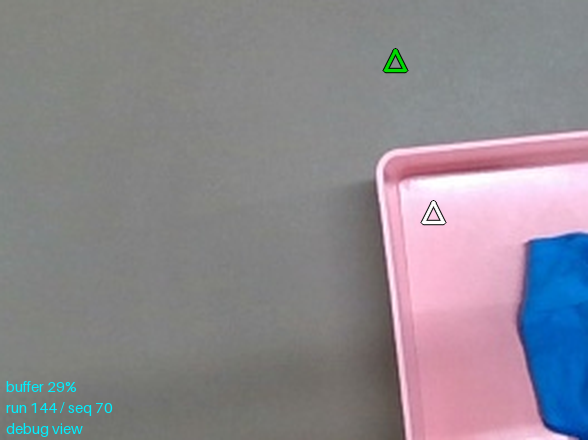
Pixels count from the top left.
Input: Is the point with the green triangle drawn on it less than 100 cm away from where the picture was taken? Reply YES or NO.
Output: YES.
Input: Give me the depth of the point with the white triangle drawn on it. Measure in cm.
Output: 61.7 cm.
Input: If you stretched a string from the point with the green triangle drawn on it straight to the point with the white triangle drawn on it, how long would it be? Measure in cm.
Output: 11.0 cm.
